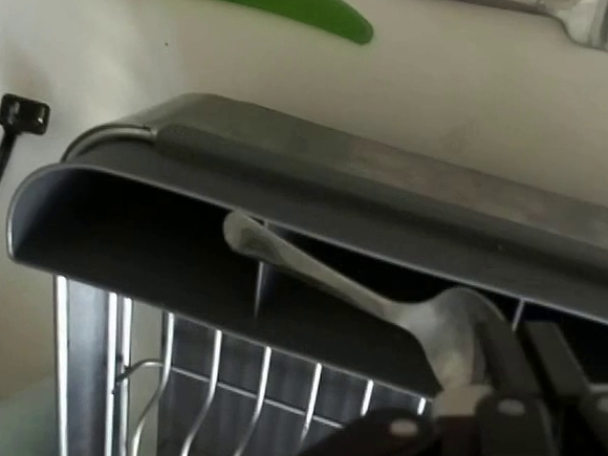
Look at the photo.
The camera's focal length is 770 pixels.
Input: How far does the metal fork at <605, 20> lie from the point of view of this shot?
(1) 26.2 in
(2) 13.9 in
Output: (2) 13.9 in
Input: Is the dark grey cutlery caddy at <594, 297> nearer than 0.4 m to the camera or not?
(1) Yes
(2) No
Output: (1) Yes
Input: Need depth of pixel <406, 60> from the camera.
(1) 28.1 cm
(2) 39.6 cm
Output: (2) 39.6 cm
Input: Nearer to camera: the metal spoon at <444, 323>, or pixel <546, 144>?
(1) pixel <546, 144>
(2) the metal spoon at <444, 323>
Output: (2) the metal spoon at <444, 323>
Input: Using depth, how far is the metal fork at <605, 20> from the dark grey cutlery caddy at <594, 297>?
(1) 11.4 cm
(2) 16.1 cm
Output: (2) 16.1 cm
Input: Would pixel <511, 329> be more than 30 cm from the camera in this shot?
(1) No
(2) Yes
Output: (1) No
